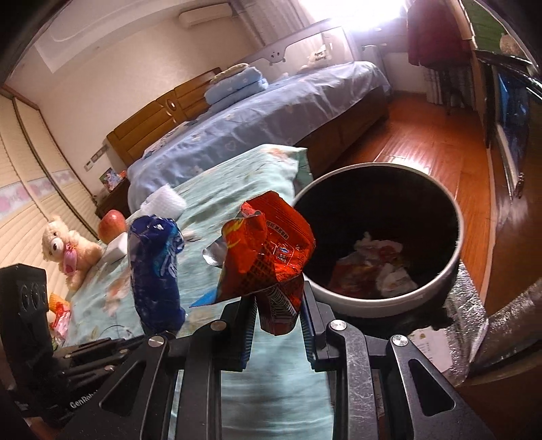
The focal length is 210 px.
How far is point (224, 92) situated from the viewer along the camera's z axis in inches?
57.14

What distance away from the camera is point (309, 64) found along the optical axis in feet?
4.815

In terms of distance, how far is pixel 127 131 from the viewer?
1.794m

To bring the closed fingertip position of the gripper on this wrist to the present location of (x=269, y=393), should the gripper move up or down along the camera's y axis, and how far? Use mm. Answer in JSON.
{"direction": "down", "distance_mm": 64}

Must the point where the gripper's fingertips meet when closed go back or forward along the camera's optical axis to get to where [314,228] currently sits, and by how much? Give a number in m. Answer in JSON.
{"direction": "forward", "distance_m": 0.143}

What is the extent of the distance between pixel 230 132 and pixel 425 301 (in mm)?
713

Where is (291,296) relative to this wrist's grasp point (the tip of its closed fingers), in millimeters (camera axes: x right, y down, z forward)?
(7, -6, -35)

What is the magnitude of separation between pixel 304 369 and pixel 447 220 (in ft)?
0.678

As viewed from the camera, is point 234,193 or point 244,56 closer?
point 234,193

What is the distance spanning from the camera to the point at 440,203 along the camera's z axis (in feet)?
0.604

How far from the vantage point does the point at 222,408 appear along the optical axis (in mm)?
100

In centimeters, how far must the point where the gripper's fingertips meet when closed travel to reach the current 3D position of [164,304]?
9.2

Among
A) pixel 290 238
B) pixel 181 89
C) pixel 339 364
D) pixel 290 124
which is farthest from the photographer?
pixel 181 89

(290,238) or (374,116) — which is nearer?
(290,238)

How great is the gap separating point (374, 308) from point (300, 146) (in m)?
0.837

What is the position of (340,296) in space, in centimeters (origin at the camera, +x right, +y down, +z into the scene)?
(5.1, 5.0, 15.1)

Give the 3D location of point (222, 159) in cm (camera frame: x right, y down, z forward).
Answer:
(-17.5, -24.0, 64.6)

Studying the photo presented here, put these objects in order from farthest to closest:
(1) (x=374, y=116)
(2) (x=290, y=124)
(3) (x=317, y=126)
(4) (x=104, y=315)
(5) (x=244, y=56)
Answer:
(5) (x=244, y=56) → (1) (x=374, y=116) → (3) (x=317, y=126) → (2) (x=290, y=124) → (4) (x=104, y=315)

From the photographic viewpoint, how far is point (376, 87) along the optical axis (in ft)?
3.595

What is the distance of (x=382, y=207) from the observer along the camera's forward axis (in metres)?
0.278

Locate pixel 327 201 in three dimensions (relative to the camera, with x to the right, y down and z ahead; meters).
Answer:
(0.072, -0.043, 0.281)

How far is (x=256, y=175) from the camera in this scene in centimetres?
31.6

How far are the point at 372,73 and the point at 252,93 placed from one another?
3.254 ft

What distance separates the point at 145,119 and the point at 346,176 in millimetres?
2640

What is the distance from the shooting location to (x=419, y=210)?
0.757 ft

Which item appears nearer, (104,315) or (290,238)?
(290,238)

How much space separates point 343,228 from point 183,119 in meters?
2.656
